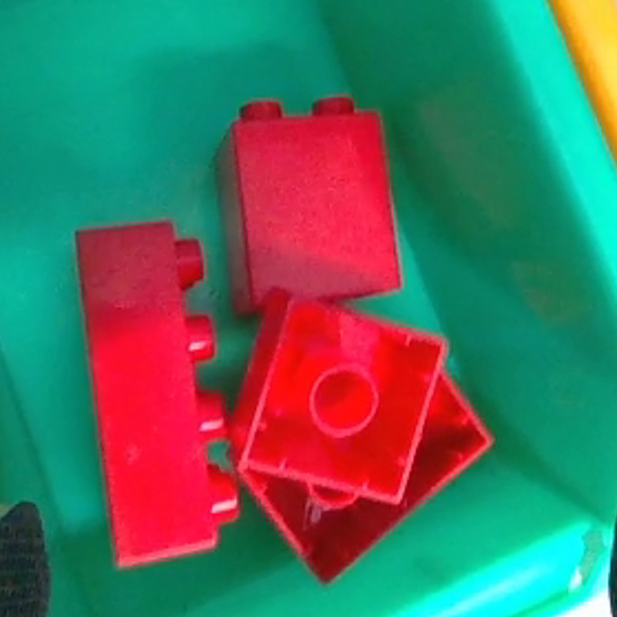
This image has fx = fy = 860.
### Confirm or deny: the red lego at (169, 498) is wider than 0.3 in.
Yep

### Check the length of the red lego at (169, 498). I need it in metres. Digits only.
0.063

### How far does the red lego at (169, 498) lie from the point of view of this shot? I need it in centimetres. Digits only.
16.2

